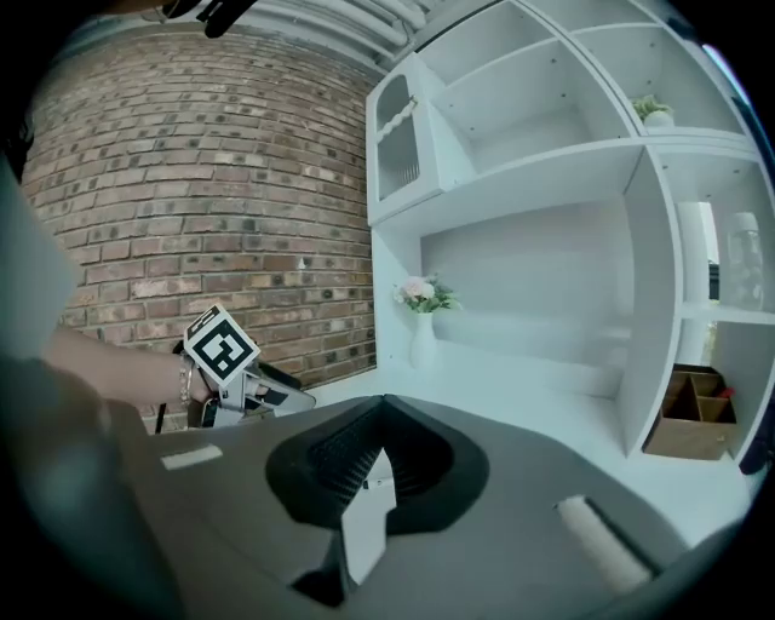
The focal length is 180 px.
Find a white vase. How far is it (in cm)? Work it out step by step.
Location: (424, 343)
Edge pixels: (420, 368), (428, 313)
Size in pixels = sqrt((428 - 420)**2 + (368 - 313)**2) = 56 px
Actual size ~ 19.3 cm
Depth = focal length * actual size / size in pixels = 180 * 19.3 / 56 = 62.0 cm
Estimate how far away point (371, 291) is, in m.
0.770
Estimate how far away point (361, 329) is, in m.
0.751
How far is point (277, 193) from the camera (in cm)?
50.1
